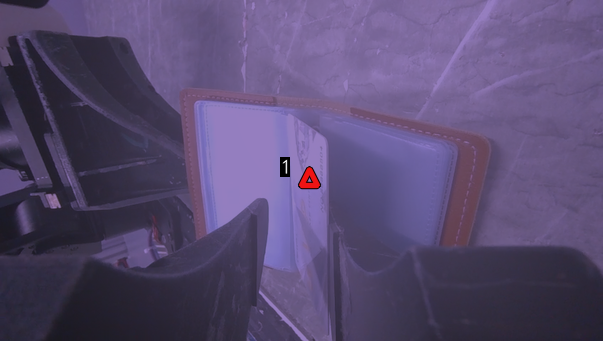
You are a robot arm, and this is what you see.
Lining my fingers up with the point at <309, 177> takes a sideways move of 0.7 cm right.
